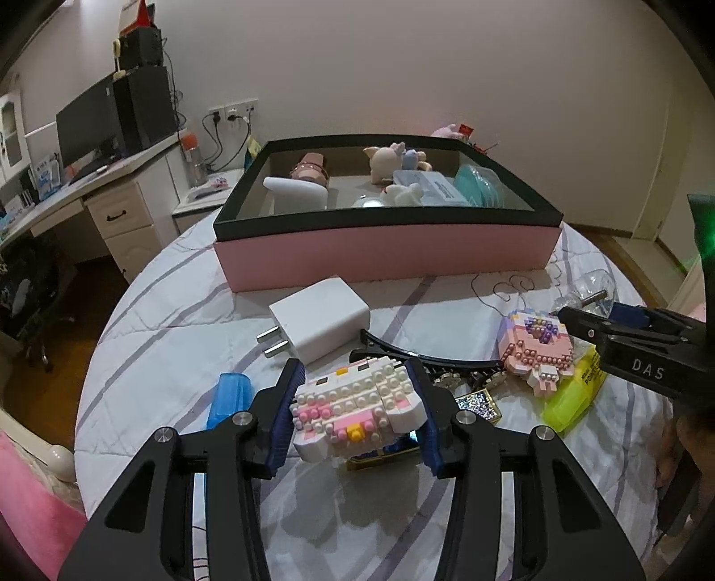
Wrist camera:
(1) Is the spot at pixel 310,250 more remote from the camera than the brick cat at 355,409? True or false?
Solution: true
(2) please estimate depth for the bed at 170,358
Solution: 15.0 centimetres
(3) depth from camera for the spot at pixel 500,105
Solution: 105.6 centimetres
